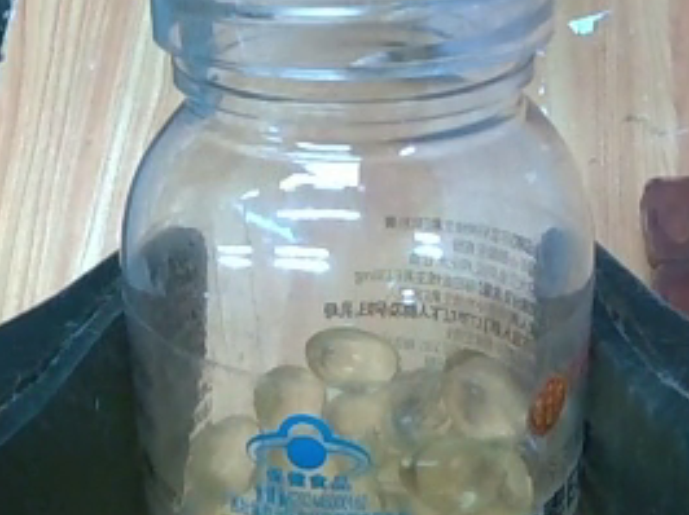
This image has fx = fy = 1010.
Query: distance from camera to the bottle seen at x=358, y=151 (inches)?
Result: 3.4 in from the camera.
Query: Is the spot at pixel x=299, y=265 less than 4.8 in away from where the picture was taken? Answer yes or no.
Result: Yes.
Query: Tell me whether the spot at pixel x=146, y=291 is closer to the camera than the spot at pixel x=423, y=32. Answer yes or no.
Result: No.
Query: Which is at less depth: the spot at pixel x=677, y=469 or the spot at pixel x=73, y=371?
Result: The spot at pixel x=677, y=469 is the nearer one.
